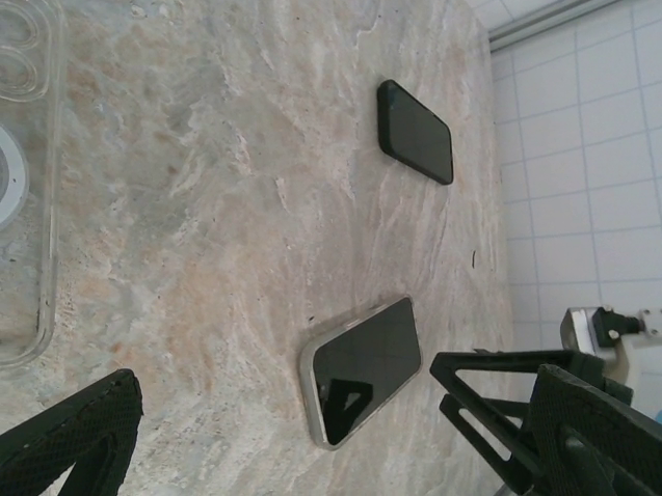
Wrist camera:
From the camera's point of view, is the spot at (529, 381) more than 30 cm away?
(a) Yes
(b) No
(a) Yes
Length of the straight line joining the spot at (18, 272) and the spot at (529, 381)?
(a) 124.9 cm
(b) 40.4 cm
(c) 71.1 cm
(c) 71.1 cm
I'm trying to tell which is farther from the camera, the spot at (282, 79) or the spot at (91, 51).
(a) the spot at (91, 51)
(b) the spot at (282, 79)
(b) the spot at (282, 79)
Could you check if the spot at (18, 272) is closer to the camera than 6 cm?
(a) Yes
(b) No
(b) No
